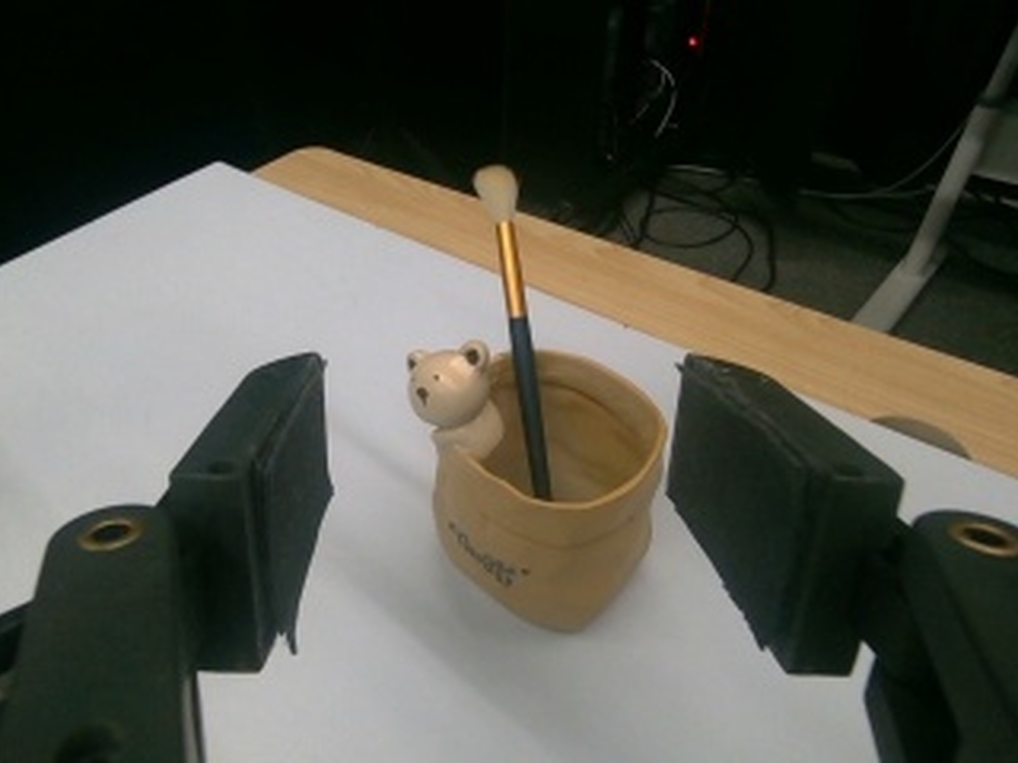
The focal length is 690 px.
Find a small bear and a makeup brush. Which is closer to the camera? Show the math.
Small bear: at (450, 373), depth: about 22.0 cm
Makeup brush: at (494, 182), depth: about 24.7 cm
Depths: 22.0 < 24.7
Closer: small bear
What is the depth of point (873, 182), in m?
1.697
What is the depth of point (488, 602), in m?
0.271
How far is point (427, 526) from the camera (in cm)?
30.0
